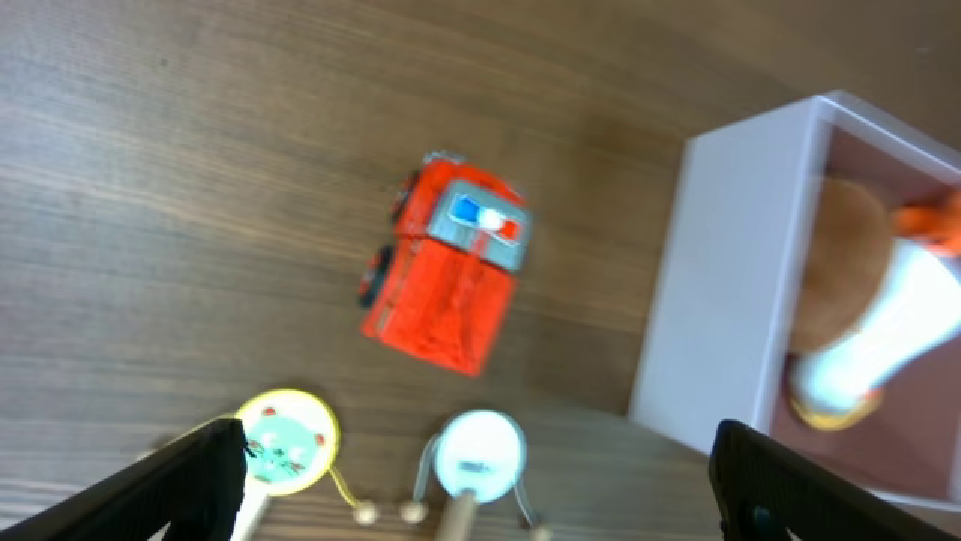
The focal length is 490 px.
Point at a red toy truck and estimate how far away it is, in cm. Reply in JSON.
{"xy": [439, 278], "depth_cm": 20.1}
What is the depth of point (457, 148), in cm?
27.6
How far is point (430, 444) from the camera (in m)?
0.27
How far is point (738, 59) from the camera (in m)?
0.35
